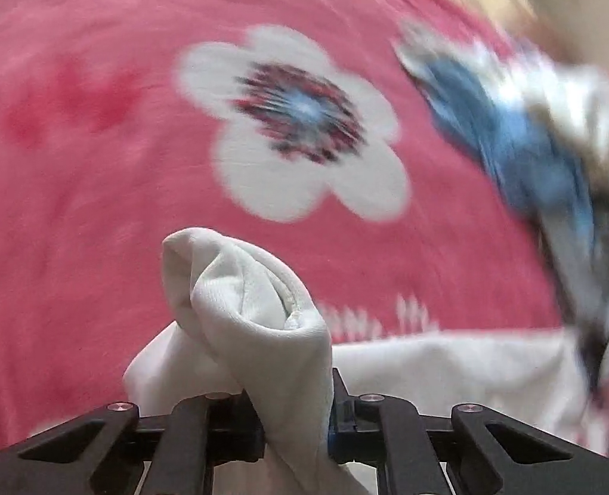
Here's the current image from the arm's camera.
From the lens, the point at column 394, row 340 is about 30.0 centimetres away.
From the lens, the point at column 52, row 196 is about 24.1 centimetres away.
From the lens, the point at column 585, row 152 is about 52.6 centimetres away.
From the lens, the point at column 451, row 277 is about 39.1 centimetres away.
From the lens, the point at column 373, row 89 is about 48.0 centimetres away.
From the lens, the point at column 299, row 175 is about 35.2 centimetres away.
